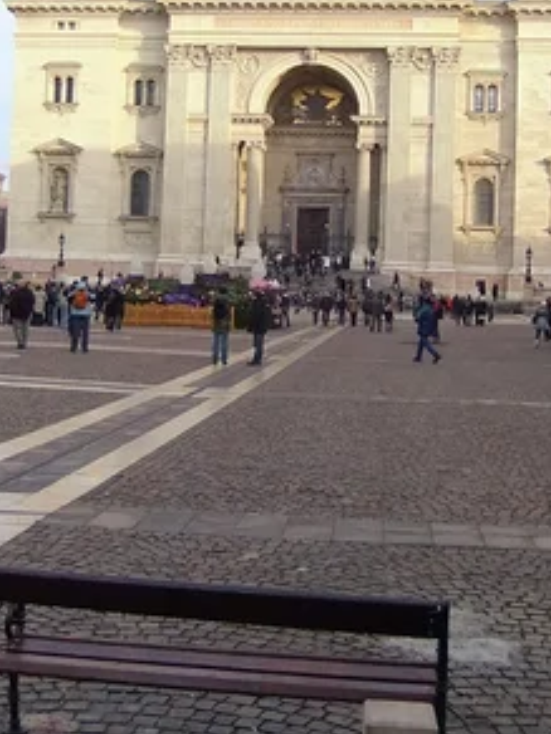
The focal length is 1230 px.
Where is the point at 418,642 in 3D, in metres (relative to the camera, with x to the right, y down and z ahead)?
(0.71, 1.36, 6.31)

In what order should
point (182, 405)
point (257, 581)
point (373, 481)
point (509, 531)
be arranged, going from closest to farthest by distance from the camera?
point (257, 581) → point (509, 531) → point (373, 481) → point (182, 405)

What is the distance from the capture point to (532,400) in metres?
19.0

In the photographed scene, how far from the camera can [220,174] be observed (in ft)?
232

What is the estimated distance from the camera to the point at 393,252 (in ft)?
229

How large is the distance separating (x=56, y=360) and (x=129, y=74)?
52865mm

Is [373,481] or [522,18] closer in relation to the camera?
[373,481]

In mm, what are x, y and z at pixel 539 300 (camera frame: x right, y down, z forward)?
(14058, -3591, 66039)

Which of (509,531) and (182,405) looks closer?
(509,531)

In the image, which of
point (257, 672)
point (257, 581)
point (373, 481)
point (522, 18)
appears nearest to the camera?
point (257, 672)

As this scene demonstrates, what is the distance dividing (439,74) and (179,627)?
219 ft

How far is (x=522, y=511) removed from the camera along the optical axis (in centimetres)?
962

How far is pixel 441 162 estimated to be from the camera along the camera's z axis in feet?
228

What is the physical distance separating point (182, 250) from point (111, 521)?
6272 centimetres

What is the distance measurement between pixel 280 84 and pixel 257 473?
6646 cm

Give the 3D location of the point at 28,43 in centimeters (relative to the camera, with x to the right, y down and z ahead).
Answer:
(-1504, -1968, 7342)

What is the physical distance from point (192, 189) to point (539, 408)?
2156 inches

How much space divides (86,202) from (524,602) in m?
68.5

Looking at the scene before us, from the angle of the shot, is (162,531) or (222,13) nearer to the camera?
(162,531)

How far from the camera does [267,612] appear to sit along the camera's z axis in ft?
13.8

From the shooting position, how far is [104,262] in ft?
240

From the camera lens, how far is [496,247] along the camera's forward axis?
71.3 meters

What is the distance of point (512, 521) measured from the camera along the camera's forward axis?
30.3 ft
